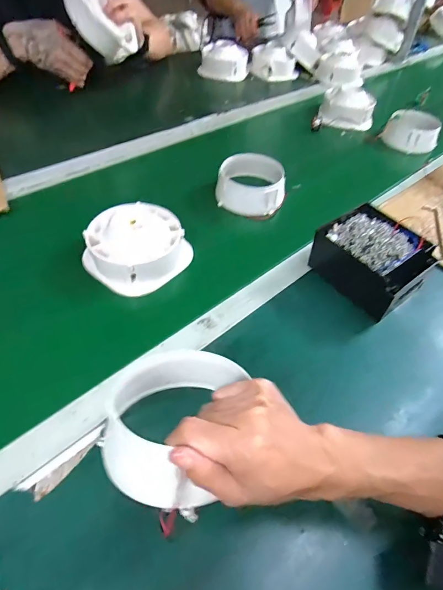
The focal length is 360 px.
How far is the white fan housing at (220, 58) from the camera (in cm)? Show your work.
Endpoints: (197, 71), (249, 70)
Actual span: about 15.0 cm
Apparent span = sqrt((249 - 197)^2 + (71 - 70)^2) = 52 px
Depth = focal length * actual span / apparent span = 360 * 15.0 / 52 = 103.8 cm
